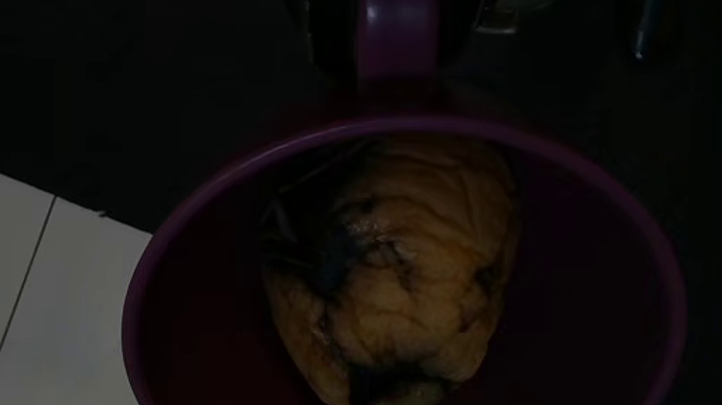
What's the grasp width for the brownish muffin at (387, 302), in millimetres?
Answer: The brownish muffin at (387, 302): about 55 millimetres.
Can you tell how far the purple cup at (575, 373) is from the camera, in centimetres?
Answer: About 11.8 centimetres from the camera.
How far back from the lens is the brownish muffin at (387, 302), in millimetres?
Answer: 102 millimetres or so.
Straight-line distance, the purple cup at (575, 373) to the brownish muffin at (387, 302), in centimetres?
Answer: That's roughly 5.0 centimetres.
